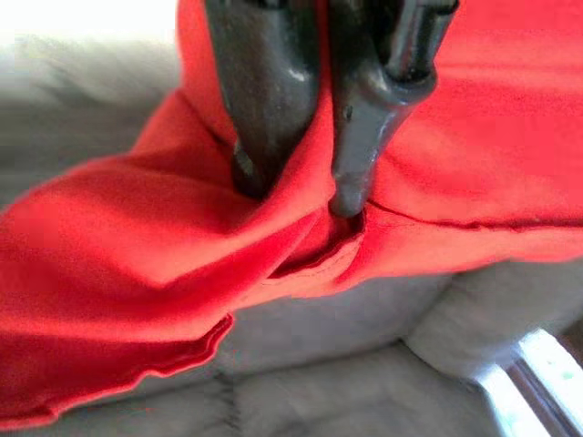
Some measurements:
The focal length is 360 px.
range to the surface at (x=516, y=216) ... 0.11 m
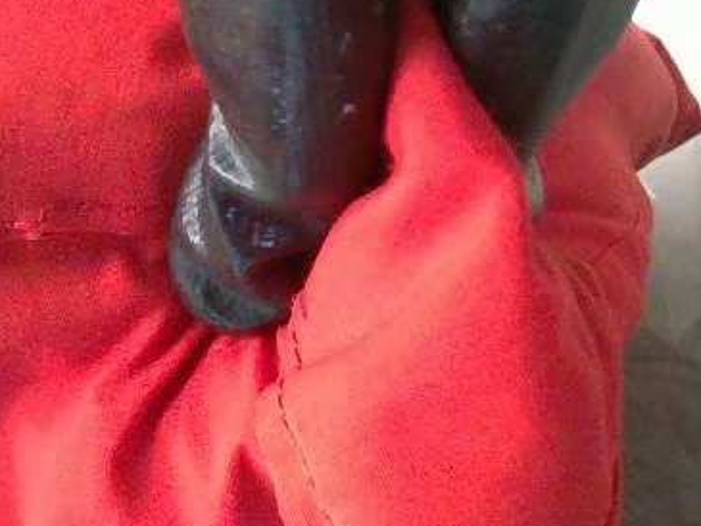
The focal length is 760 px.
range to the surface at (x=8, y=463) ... 0.11 m
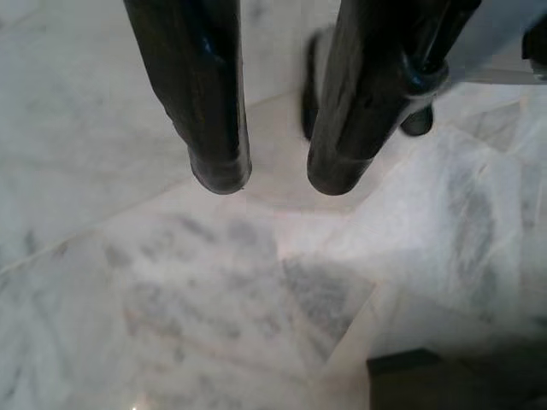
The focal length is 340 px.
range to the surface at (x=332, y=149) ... 0.08 m
